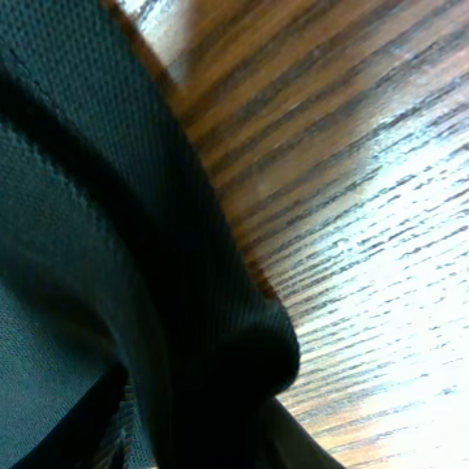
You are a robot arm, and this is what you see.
**Question:** In tool terms, how much left/right and up/down until the tool tip points at the fabric at pixel (3,255), in centimetres? Answer in a sentence.
**Answer:** Shift 3.0 cm to the left and 3.7 cm up.

